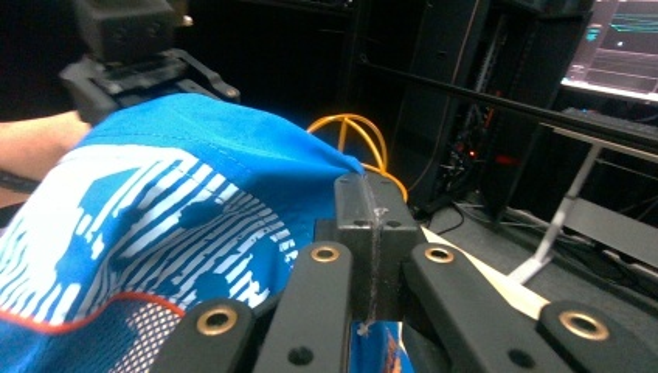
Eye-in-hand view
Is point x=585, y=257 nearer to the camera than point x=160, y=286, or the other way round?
point x=160, y=286
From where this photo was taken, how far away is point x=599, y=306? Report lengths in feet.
4.8
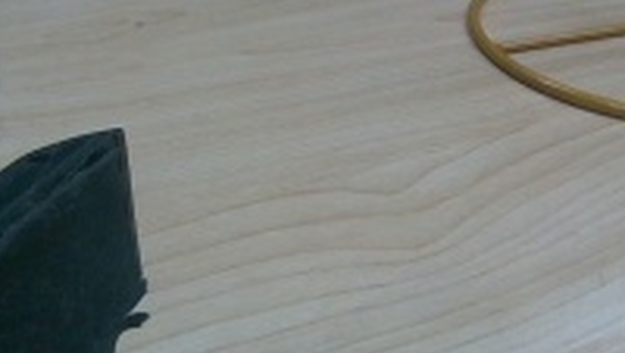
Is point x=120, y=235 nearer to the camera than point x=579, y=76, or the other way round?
point x=120, y=235
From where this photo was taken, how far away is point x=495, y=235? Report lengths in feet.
0.6
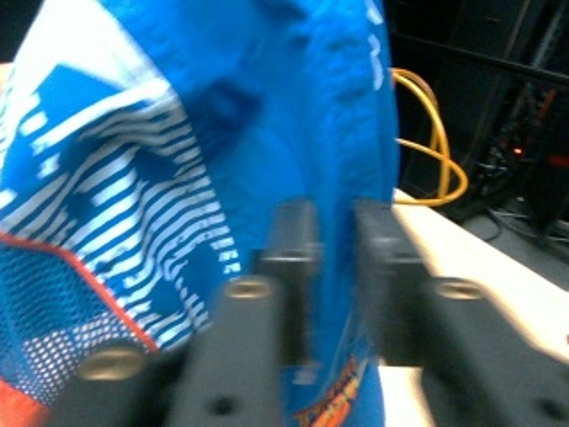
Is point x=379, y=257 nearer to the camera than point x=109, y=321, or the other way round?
point x=379, y=257
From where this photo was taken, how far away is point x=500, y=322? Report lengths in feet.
0.2
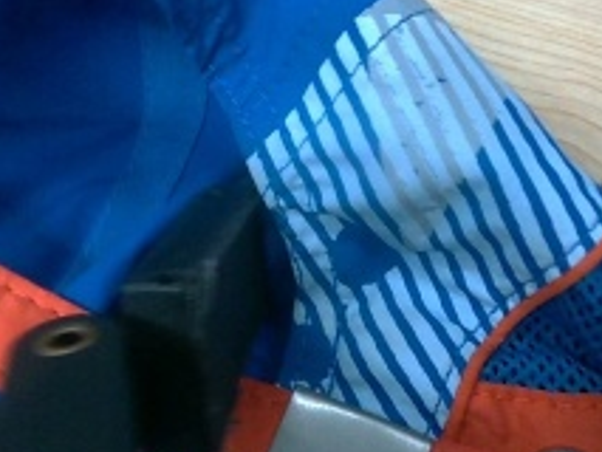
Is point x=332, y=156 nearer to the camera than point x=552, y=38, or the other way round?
point x=332, y=156
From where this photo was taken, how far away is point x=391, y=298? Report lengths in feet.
0.3
